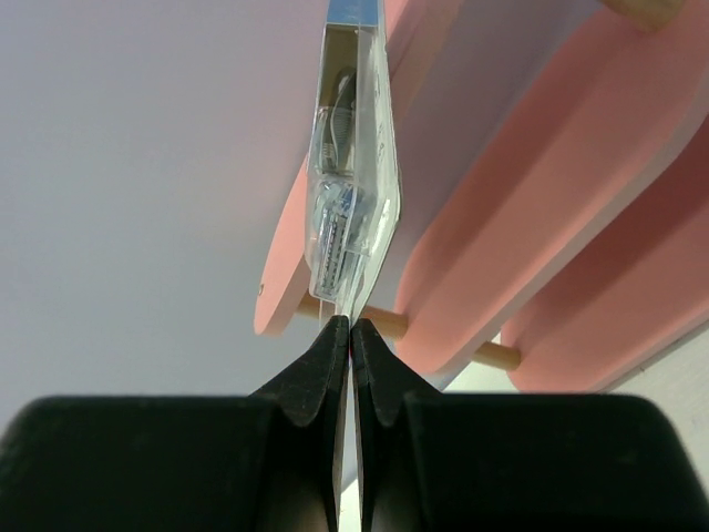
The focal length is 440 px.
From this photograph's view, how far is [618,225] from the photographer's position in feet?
1.550

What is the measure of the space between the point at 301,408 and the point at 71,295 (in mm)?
609

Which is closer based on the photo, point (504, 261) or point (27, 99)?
point (504, 261)

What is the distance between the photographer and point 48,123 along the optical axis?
1.404 ft

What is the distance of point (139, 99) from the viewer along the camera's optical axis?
0.421m

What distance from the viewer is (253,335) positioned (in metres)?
0.638

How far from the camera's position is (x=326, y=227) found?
0.534ft

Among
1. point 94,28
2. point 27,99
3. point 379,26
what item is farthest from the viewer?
point 27,99

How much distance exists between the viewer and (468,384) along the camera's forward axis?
66.8cm

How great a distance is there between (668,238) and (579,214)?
18.1 centimetres

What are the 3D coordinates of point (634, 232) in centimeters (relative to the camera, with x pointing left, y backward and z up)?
(-29.4, -45.1, 3.4)

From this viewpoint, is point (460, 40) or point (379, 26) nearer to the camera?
point (379, 26)

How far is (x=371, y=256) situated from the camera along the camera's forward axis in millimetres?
143

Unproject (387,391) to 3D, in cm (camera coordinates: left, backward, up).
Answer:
(-0.7, -8.2, -2.4)

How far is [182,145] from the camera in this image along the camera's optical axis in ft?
1.485

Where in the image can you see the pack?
(352,188)

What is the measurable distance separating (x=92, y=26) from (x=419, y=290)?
0.404m

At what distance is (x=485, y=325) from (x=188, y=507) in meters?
0.363
